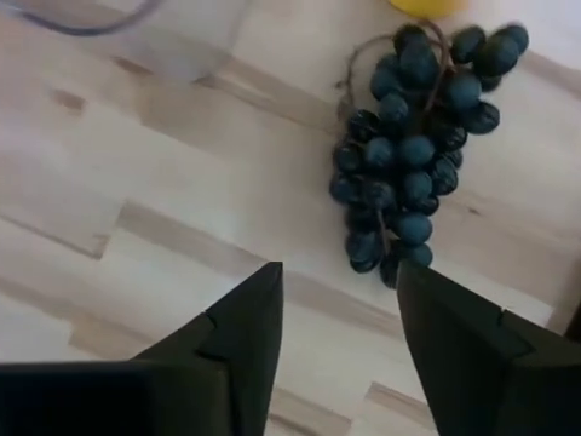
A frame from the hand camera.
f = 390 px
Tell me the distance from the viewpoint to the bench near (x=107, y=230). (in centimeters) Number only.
25
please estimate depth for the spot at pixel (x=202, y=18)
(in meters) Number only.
0.23
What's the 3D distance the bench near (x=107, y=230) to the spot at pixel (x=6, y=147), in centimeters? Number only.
8
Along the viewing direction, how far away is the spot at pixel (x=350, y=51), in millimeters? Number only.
229
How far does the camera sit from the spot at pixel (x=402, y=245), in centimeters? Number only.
21
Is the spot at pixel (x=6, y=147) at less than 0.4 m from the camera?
Yes.
